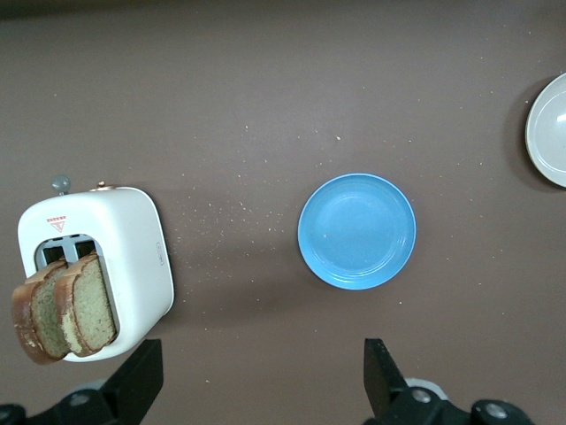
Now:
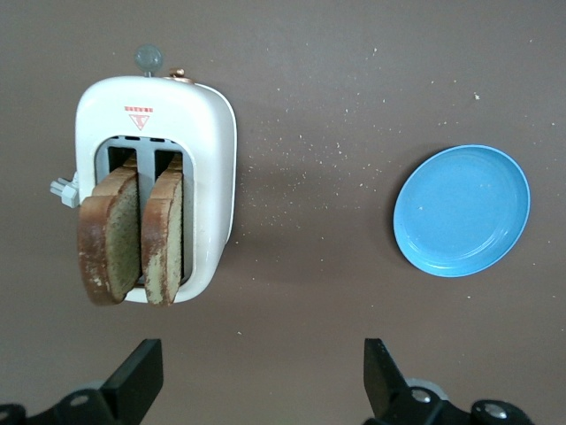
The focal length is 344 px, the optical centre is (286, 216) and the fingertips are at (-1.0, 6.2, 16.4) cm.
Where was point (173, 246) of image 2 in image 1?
[92, 309]
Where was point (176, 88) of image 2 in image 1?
[79, 198]
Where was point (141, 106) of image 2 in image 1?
[57, 216]
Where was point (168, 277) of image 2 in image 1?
[83, 330]
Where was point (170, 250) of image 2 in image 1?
[84, 310]
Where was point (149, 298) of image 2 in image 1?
[72, 349]
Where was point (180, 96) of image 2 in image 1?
[83, 202]
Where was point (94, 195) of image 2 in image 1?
[26, 283]
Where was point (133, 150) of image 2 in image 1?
[60, 247]
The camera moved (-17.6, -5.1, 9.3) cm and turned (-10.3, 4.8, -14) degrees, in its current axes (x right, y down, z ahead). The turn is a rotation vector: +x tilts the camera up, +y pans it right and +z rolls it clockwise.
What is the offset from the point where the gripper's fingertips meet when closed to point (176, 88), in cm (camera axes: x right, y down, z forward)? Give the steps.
Same point in image 1: (79, 198)
Lens distortion: small
Corrected for the turn = (79, 198) rotated by (10.3, -4.8, 14) degrees = (48, 73)
Disparity in x = 48 - 176 = -128 px
Pixels from centre = 48 - 286 = -238 px
Depth = (focal length × move right - pixels from centre × move ahead) / disparity = (344 × (-17.6) - (-238) × 9.3) / (-128) = (-6054.4 - (-2213.4)) / (-128) = -3841 / (-128) = 30.0 cm
Right of the camera = (x - centre x) × depth / focal length = (176 - 286) × 30.0 / 344 = -9.6 cm
Down from the camera = (y - centre y) × depth / focal length = (88 - 216) × 30.0 / 344 = -11.2 cm
From the fingertips = (right, down, depth) - fingertips = (-9.6, -11.2, 30.0) - (-1.0, 6.2, 16.4) = (-8.6, -17.4, 13.6) cm
Between the fingers? no
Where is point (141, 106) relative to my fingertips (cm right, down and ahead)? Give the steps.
Same point in image 1: (57, 216)
Lens distortion: small
Corrected for the turn = (57, 216) rotated by (10.3, -4.8, 14) degrees = (20, 87)
Disparity in x = 20 - 141 = -121 px
Pixels from centre = 20 - 286 = -266 px
Depth = (focal length × move right - pixels from centre × move ahead) / disparity = (344 × (-17.6) - (-266) × 9.3) / (-121) = (-6054.4 - (-2473.8)) / (-121) = -3580.6 / (-121) = 29.6 cm
Right of the camera = (x - centre x) × depth / focal length = (141 - 286) × 29.6 / 344 = -12.5 cm
Down from the camera = (y - centre y) × depth / focal length = (106 - 216) × 29.6 / 344 = -9.5 cm
From the fingertips = (right, down, depth) - fingertips = (-12.5, -9.5, 29.6) - (-1.0, 6.2, 16.4) = (-11.5, -15.7, 13.2) cm
Between the fingers? no
